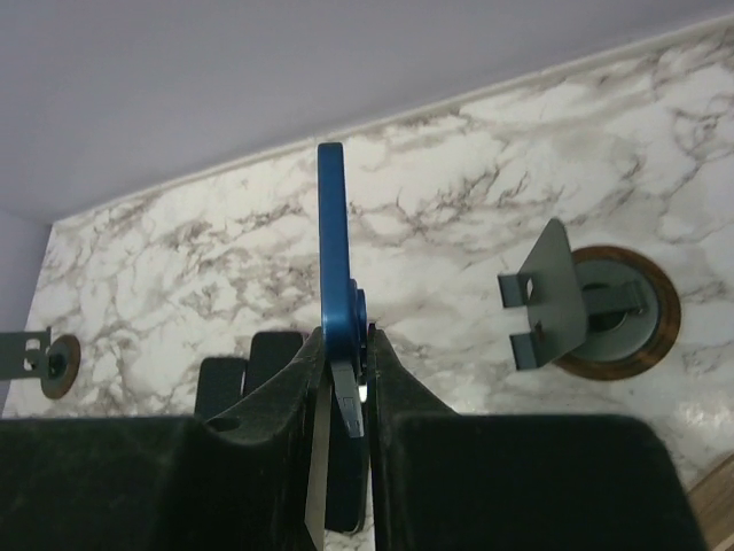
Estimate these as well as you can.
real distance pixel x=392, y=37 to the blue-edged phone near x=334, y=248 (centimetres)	31.1
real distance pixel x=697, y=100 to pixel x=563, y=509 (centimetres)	38.3
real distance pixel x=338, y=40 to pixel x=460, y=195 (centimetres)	16.4
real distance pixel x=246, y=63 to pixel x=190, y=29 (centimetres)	5.2
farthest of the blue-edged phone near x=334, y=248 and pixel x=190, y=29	pixel x=190, y=29
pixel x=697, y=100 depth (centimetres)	31.2
